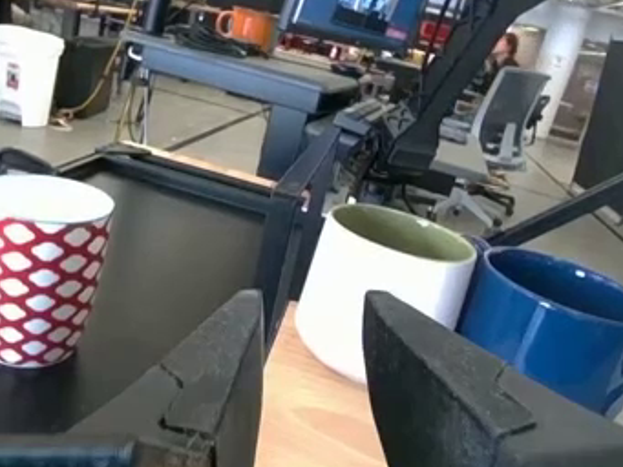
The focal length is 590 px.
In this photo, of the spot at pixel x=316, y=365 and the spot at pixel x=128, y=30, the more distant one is the spot at pixel x=128, y=30.
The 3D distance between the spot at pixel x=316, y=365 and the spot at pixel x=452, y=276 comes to 9.9 cm.
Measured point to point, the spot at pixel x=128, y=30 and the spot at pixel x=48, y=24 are 362.4 cm apart.
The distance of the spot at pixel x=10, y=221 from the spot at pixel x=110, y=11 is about 440.5 cm.
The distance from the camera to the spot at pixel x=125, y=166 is 79.8 cm.
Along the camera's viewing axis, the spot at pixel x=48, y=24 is 427.0 cm out.
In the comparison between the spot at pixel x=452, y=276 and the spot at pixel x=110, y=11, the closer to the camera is the spot at pixel x=452, y=276.
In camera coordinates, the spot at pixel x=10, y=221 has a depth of 32.4 cm.
